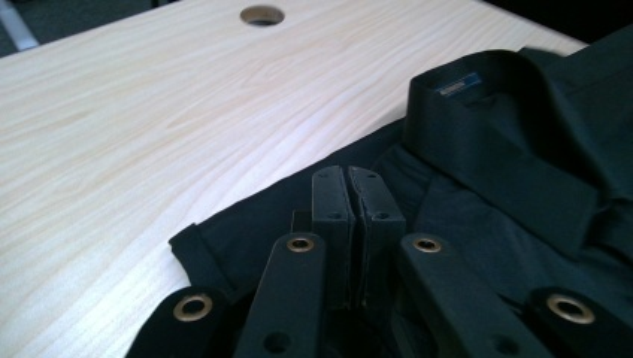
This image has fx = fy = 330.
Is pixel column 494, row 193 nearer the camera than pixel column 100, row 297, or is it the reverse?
pixel column 100, row 297
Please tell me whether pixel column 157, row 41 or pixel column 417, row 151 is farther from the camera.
pixel column 157, row 41
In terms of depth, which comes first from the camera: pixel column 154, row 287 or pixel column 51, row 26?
pixel column 154, row 287
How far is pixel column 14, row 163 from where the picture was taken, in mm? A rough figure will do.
approx. 220 millimetres
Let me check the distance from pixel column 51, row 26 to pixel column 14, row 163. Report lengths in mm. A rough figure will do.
approx. 1679 millimetres
